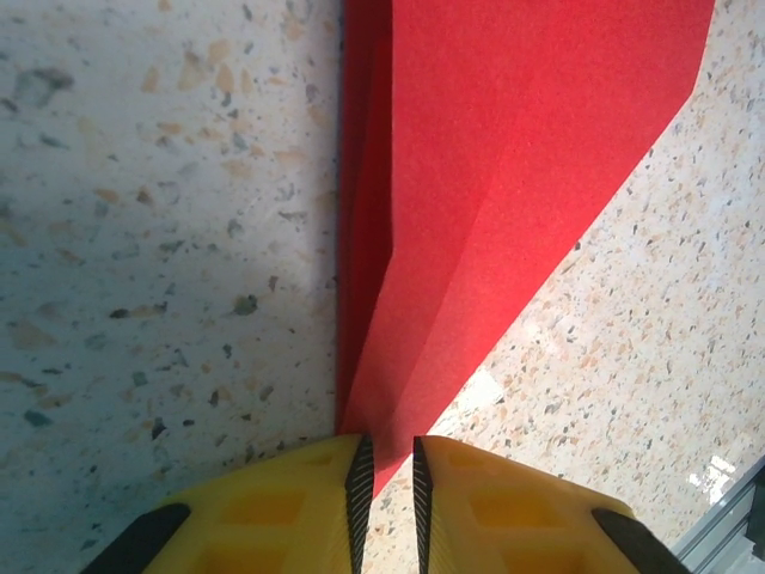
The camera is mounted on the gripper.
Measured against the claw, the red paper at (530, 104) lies right.
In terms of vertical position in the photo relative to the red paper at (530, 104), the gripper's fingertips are further down.
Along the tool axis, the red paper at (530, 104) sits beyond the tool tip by 2.5 centimeters.
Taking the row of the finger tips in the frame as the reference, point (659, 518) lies below it.
